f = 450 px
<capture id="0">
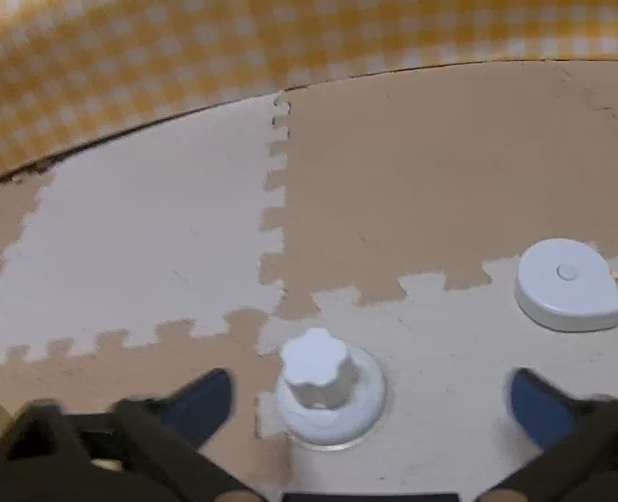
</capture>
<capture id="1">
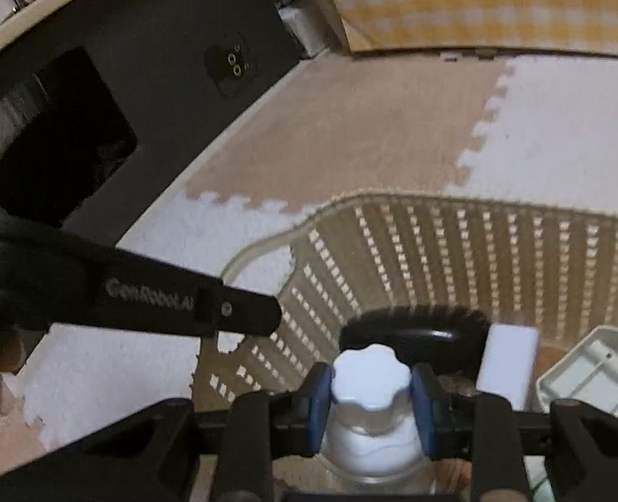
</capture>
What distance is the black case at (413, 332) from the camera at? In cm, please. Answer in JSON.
{"answer_cm": 20.9}
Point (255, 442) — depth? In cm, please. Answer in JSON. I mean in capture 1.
{"answer_cm": 7.5}
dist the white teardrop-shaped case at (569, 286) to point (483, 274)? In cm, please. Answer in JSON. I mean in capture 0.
{"answer_cm": 5.1}
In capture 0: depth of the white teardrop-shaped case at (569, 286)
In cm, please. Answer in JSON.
{"answer_cm": 19.2}
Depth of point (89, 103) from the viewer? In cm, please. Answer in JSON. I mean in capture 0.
{"answer_cm": 45.1}
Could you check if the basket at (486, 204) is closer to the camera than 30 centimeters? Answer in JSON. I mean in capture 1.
{"answer": true}
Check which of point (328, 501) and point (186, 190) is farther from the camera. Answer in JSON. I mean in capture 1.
{"answer": "point (186, 190)"}
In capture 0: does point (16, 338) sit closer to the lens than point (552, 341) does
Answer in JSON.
{"answer": false}
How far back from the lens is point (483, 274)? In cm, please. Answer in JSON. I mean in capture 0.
{"answer_cm": 23.3}
